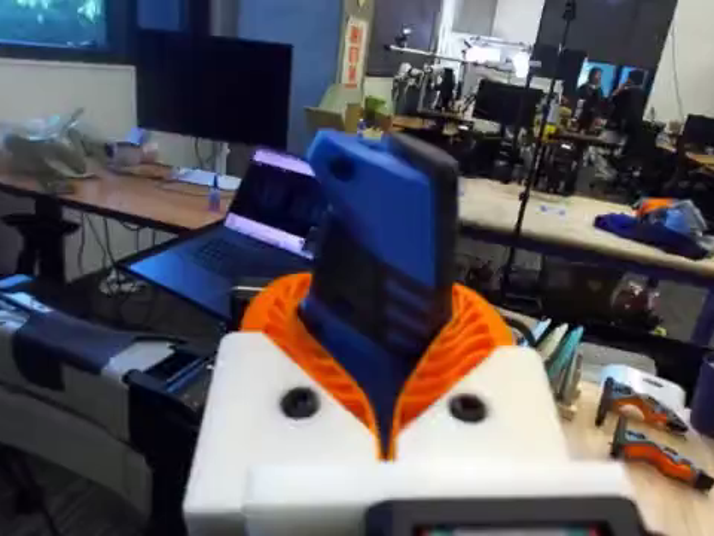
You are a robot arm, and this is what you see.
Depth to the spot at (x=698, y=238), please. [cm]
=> 213.1 cm
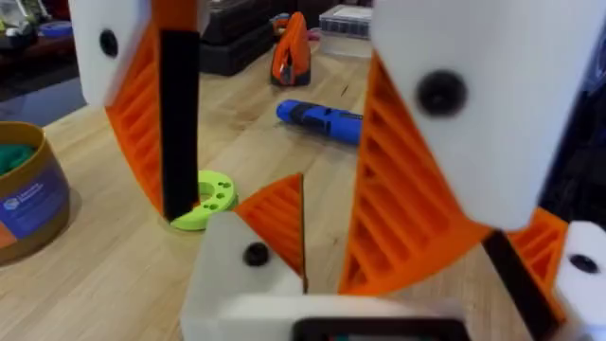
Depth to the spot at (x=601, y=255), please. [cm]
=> 16.8 cm
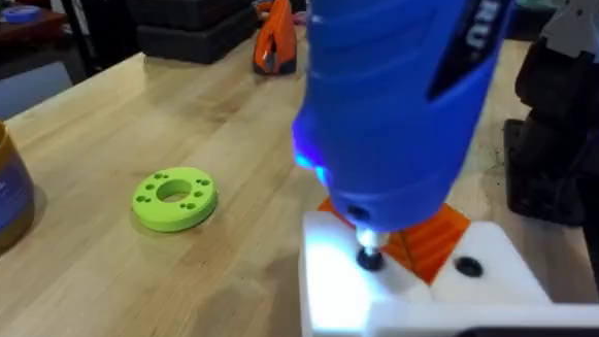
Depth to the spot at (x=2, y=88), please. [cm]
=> 126.8 cm
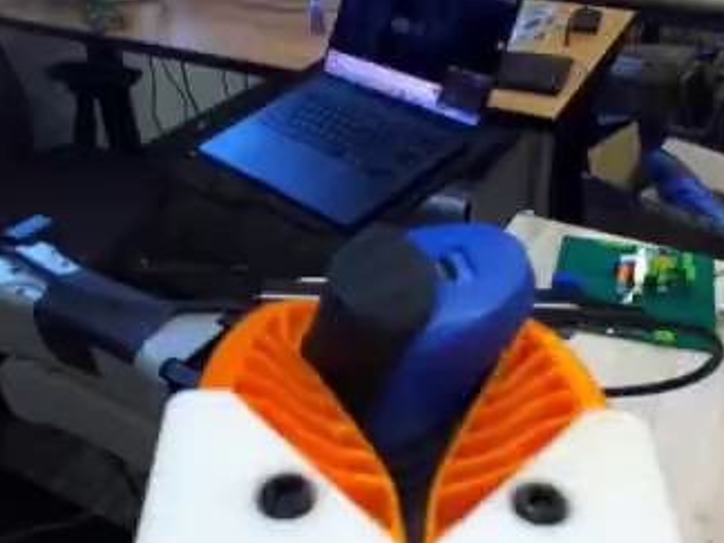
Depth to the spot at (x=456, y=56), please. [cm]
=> 107.2 cm
